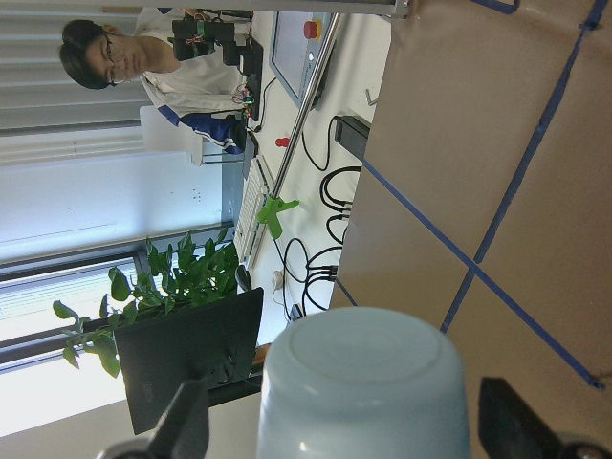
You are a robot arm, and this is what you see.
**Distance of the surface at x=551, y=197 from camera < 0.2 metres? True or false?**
false

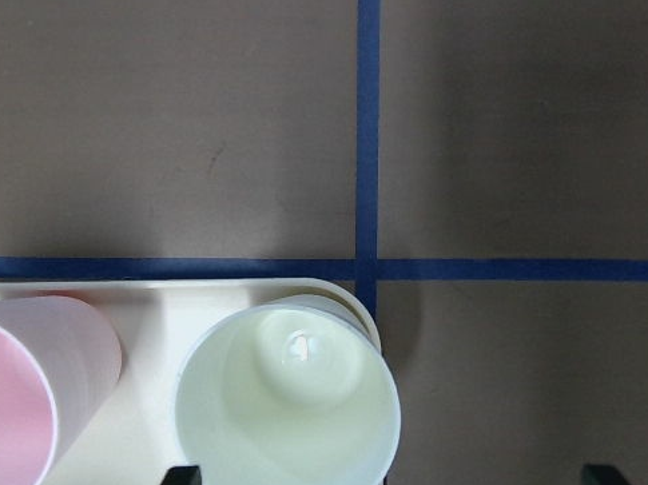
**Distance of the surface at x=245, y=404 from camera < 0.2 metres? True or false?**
false

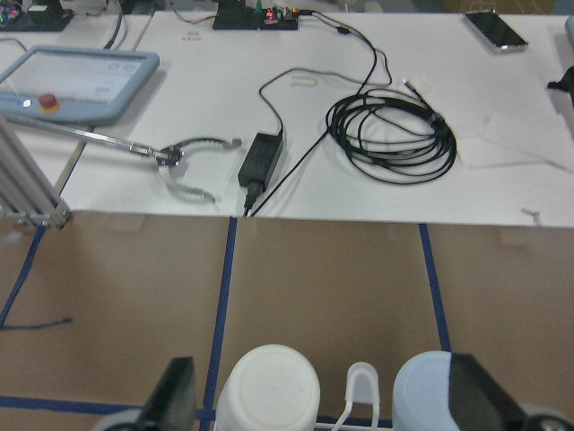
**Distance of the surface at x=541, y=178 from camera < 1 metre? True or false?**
true

